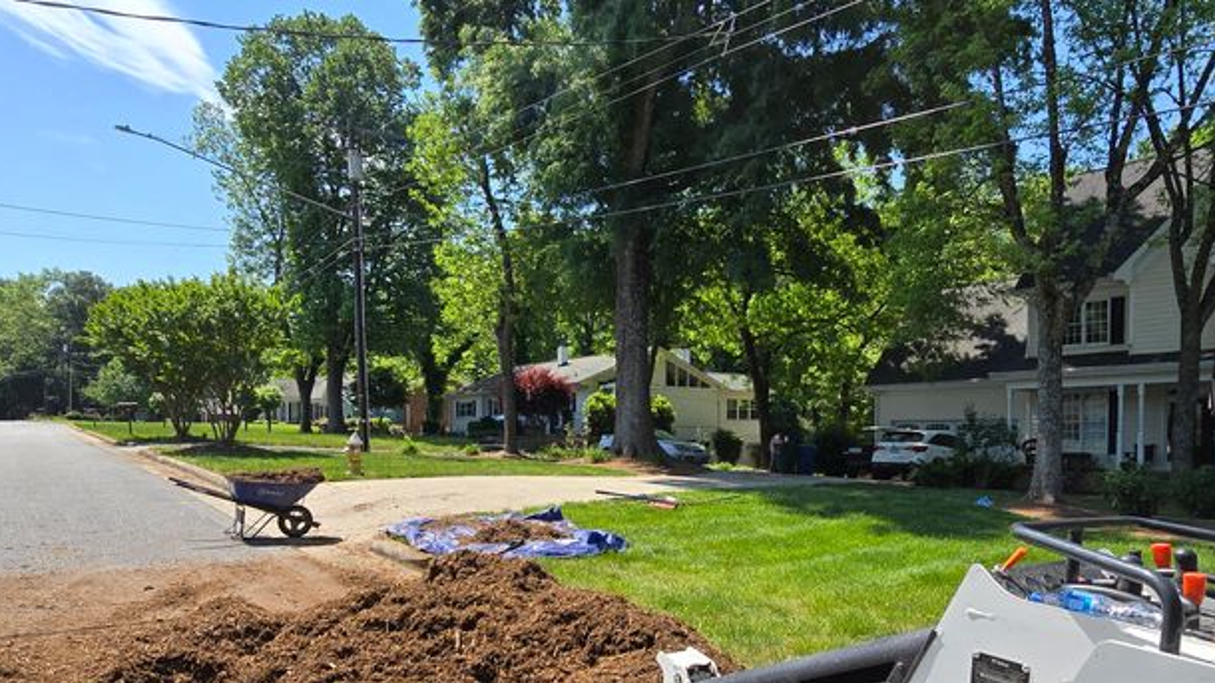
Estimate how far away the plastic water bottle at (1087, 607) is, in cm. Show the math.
Edges: (1031, 592), (1160, 618)
Real span ≈ 29.2 cm
Apparent span = √((1160 − 1031)² + (618 − 592)²) = 132 px
Focal length ≈ 960 px
Distance = focal length × real span / apparent span = 960 × 29.2 / 132 = 212.4 cm
